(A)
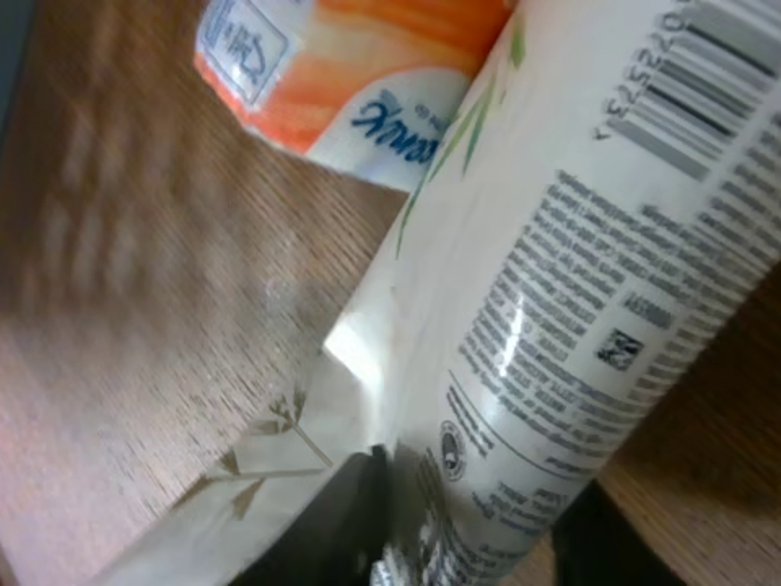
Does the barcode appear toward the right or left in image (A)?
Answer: right
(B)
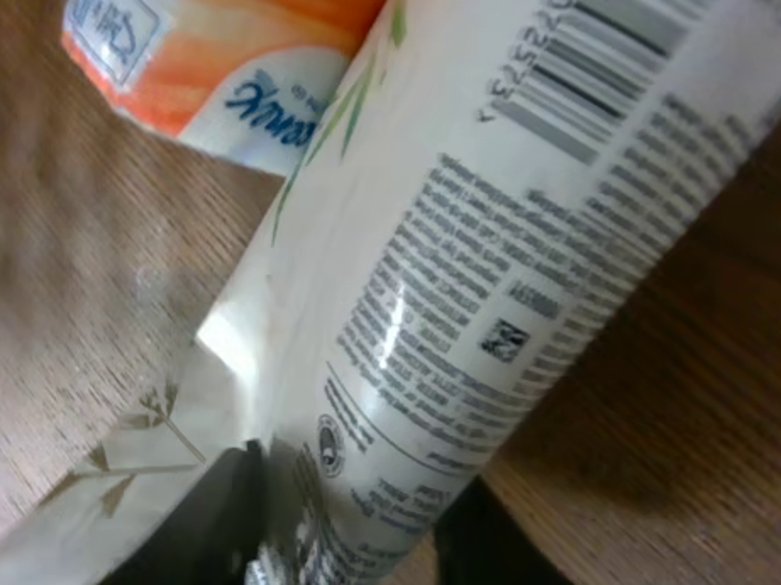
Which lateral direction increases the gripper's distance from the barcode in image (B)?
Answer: left
